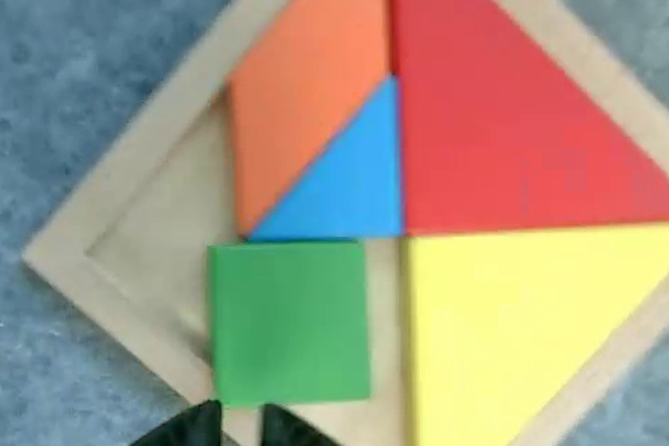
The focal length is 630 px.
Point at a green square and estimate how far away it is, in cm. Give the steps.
Location: (289, 322)
Edge pixels: (287, 242), (292, 403)
Span in pixels = sqrt((292 - 287)**2 + (403 - 242)**2) = 161 px
Real span ~ 3.7 cm
Depth = focal length * real span / span in pixels = 630 * 3.7 / 161 = 14.5 cm
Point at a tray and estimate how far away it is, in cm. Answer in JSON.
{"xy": [62, 268], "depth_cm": 14.1}
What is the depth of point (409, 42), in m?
0.134
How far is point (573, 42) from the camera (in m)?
0.136
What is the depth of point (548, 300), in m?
0.143
